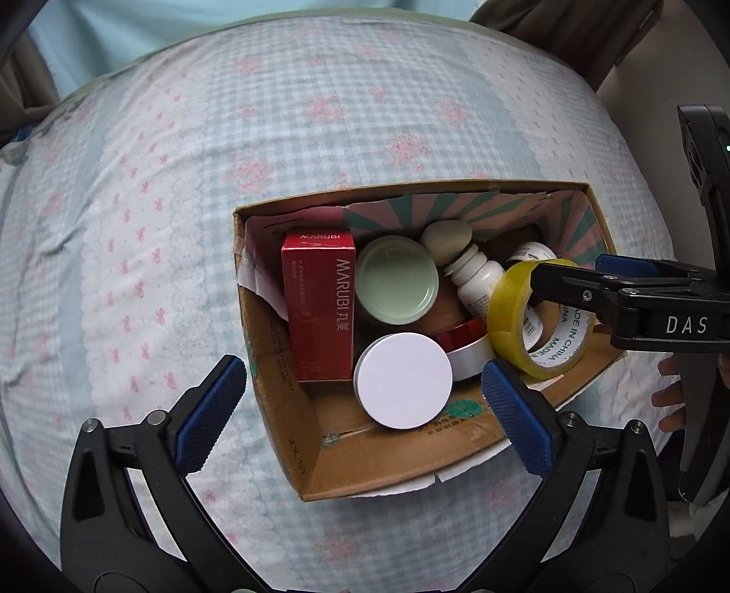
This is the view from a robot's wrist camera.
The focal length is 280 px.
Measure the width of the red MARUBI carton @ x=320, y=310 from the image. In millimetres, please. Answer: Just about 41 millimetres.
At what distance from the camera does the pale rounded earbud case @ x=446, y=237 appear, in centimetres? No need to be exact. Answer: Roughly 22 centimetres from the viewpoint.
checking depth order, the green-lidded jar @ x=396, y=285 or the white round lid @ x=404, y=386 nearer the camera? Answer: The white round lid, I think.
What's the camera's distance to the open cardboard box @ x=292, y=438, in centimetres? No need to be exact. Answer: Somewhere near 14 centimetres.
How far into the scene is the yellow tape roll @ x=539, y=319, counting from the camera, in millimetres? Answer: Depth: 224 millimetres.
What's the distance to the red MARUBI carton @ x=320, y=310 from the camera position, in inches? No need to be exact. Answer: The camera is 7 inches from the red MARUBI carton @ x=320, y=310.
